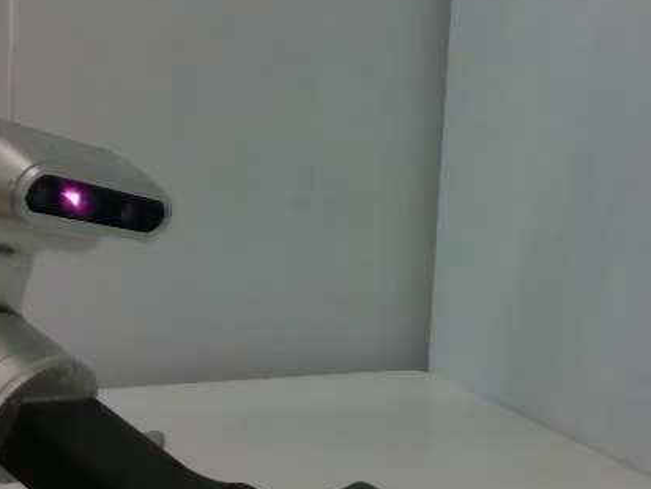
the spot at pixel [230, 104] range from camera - 794 mm
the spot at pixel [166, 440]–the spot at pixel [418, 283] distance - 329 mm
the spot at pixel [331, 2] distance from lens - 822 mm
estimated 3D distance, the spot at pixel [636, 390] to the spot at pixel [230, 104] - 391 mm
